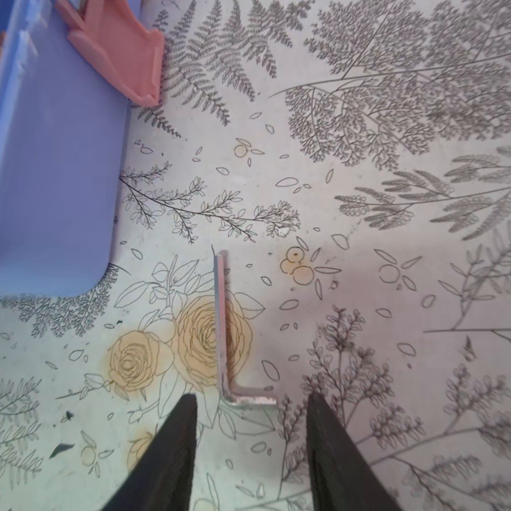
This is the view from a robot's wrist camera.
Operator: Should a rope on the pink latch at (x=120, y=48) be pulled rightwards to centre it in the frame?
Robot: yes
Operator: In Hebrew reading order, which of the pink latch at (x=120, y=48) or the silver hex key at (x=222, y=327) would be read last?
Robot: the pink latch
